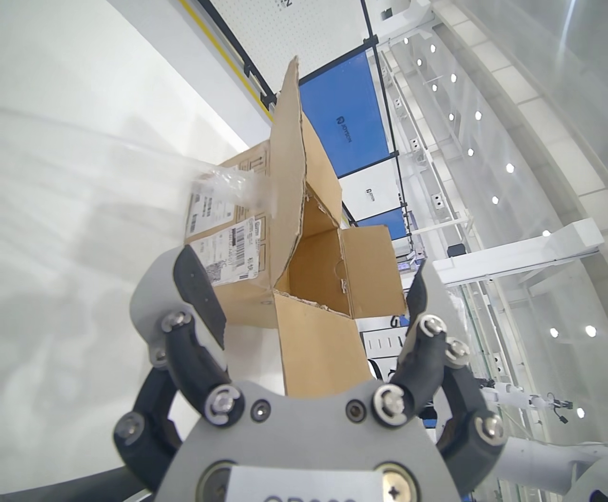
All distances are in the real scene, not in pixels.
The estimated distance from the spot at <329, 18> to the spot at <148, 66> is 2072 mm.
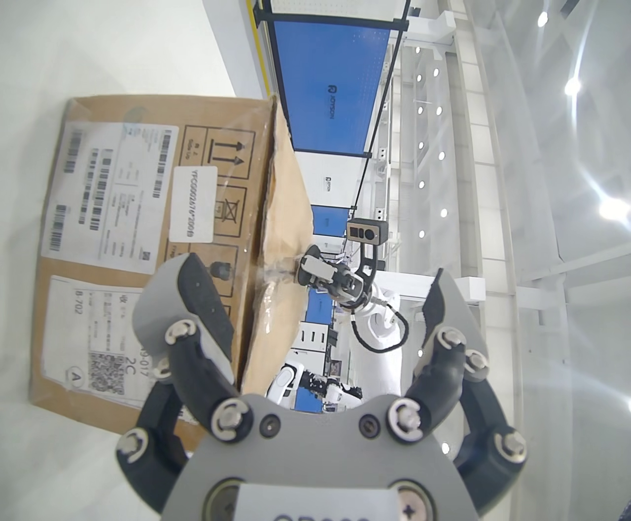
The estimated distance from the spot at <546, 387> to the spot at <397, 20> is 5631 mm.
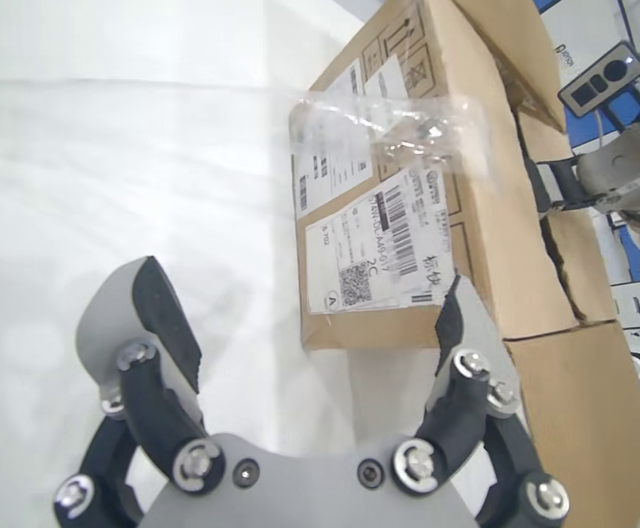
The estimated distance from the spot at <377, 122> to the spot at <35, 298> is 220 mm.
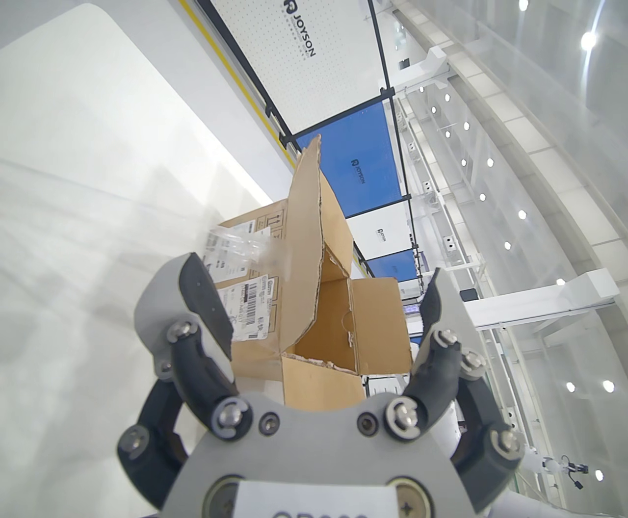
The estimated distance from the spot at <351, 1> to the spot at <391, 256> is 3259 mm.
